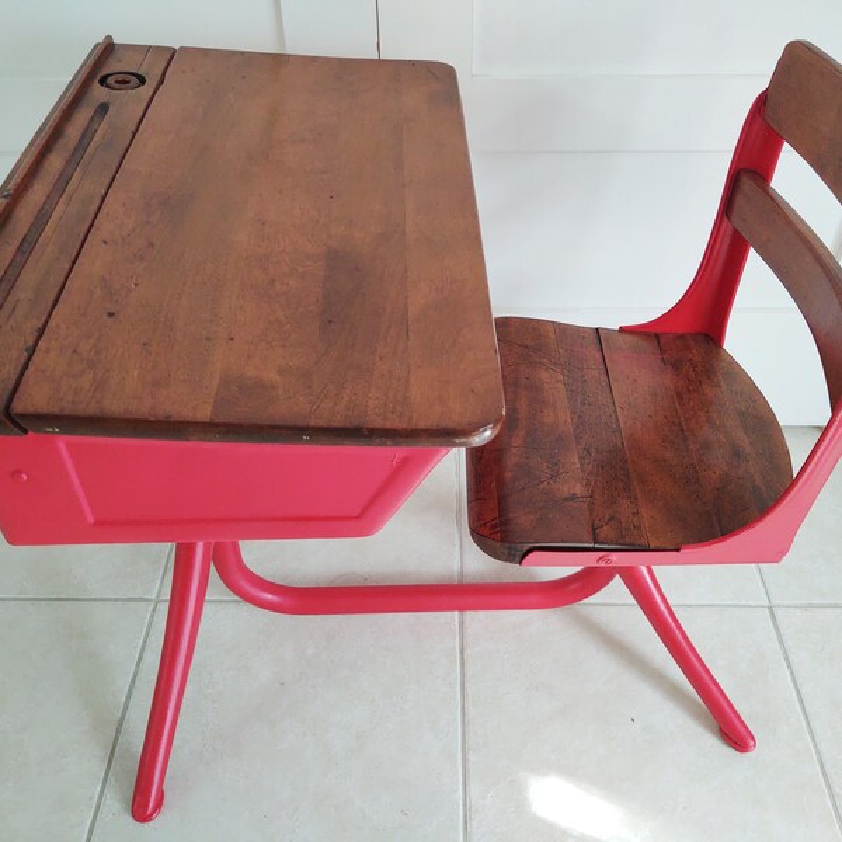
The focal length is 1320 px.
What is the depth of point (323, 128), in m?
1.33
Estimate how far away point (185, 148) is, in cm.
128.5
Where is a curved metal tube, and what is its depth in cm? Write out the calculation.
Location: (402, 592)
Endpoints: (225, 584), (604, 587)
Apparent size = √((604 − 225)² + (587 − 584)²) = 379 px
Actual size ≈ 44.1 cm
Depth = focal length × actual size ÷ apparent size = 1320 × 44.1 ÷ 379 = 153.6 cm
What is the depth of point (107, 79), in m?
1.37
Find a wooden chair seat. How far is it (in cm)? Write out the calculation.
Location: (622, 442)
Endpoints: (470, 451), (782, 437)
Apparent size = √((782 − 470)² + (451 − 437)²) = 312 px
Actual size ≈ 31.6 cm
Depth = focal length × actual size ÷ apparent size = 1320 × 31.6 ÷ 312 = 133.7 cm
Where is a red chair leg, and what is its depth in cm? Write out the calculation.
Location: (171, 675)
Endpoints: (143, 818), (197, 543)
Apparent size = √((197 − 143)² + (818 − 543)²) = 280 px
Actual size ≈ 29.7 cm
Depth = focal length × actual size ÷ apparent size = 1320 × 29.7 ÷ 280 = 140.0 cm
